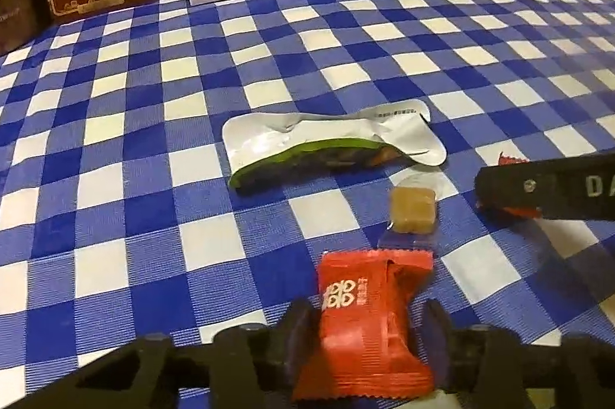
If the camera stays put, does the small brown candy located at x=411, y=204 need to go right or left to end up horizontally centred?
Left
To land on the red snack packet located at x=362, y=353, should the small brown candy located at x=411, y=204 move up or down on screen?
Down
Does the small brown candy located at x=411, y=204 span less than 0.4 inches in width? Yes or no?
No
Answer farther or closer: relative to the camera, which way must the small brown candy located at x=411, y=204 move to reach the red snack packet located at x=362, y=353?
Closer
